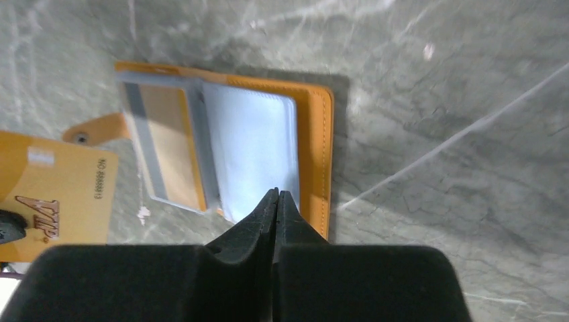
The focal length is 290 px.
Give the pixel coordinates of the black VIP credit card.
I can't tell, because I don't see any black VIP credit card.

